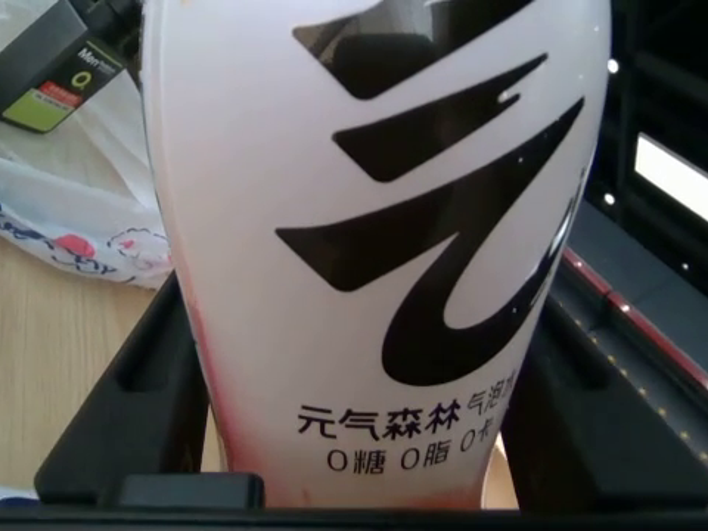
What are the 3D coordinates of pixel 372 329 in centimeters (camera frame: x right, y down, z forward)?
(0.2, 0.9, 6.6)

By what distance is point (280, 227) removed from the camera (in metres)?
0.059

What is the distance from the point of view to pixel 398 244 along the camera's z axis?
2.39 inches

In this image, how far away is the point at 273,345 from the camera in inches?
2.67

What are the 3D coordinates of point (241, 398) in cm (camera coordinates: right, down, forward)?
(-1.8, 2.1, 7.6)

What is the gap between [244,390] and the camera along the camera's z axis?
75mm

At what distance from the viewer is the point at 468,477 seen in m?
0.089

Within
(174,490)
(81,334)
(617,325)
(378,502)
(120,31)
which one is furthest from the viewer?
(617,325)

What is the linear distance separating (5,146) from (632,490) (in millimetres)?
361

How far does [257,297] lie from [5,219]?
23.6 centimetres

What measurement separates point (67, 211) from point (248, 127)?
269 millimetres

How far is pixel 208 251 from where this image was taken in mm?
63

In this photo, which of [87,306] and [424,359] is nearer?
[424,359]

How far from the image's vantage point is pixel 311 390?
0.233 ft

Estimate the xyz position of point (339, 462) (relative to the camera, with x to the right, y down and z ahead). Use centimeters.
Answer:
(-0.2, 3.2, 7.8)

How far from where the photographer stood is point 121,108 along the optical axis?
1.405ft

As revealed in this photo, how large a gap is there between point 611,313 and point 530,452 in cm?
267.2

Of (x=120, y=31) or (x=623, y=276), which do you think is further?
(x=623, y=276)

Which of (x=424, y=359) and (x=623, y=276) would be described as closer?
(x=424, y=359)

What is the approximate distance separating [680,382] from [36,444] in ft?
8.749

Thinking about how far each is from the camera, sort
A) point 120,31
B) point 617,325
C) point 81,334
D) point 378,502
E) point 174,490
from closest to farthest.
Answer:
point 174,490
point 378,502
point 81,334
point 120,31
point 617,325

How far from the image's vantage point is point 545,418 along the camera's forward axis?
0.083 metres

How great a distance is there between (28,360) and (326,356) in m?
0.207
